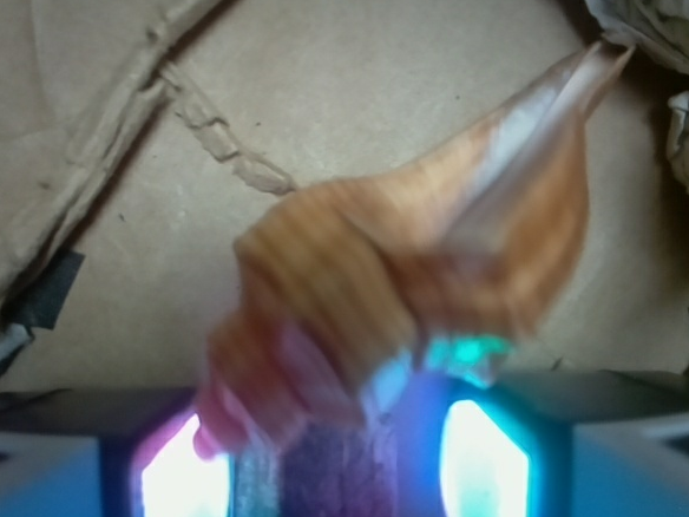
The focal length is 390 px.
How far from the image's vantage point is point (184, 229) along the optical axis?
4.7cm

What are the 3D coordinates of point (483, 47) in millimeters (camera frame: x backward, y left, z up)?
(-52, -18, 28)

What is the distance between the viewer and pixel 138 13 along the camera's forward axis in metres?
0.047

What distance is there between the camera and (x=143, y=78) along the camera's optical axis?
46 millimetres

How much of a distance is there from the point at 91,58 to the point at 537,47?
0.193 feet

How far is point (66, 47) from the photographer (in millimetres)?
46

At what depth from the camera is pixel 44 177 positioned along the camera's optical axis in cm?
4.5

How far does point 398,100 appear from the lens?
0.166 feet

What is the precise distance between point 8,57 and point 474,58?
0.062m

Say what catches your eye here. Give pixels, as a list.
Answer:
- wood chip (327,499)
- tan-and-orange seashell (428,280)

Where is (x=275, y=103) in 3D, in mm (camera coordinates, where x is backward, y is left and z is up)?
(-49, 9, 20)

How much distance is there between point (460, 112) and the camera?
0.051m

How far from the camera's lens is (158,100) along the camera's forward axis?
1.85 inches

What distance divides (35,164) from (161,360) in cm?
3.0

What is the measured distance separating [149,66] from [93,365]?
0.038m
